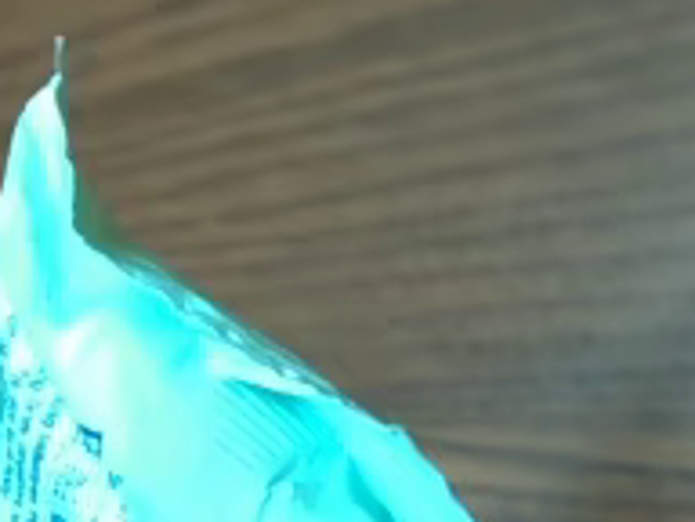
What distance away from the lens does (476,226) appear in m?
0.273

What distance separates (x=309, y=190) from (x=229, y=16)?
5.6 cm

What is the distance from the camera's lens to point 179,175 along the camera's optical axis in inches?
12.35

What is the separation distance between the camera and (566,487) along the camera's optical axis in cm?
25.0

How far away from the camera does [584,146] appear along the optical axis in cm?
26.6

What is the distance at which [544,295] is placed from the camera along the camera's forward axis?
26.2 centimetres

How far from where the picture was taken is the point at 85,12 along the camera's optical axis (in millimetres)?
340

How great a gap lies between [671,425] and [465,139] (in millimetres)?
83

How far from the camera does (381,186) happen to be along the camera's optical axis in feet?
0.940

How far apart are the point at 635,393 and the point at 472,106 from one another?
79mm

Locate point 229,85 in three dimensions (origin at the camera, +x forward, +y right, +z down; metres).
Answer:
(0.313, -0.031, -0.045)

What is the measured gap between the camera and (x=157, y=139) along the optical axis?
31.9cm

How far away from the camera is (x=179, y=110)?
31.9 centimetres

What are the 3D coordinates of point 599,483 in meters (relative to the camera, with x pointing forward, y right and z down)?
(0.247, 0.054, 0.048)

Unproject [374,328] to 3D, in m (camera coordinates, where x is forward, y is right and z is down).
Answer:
(0.279, 0.006, 0.016)
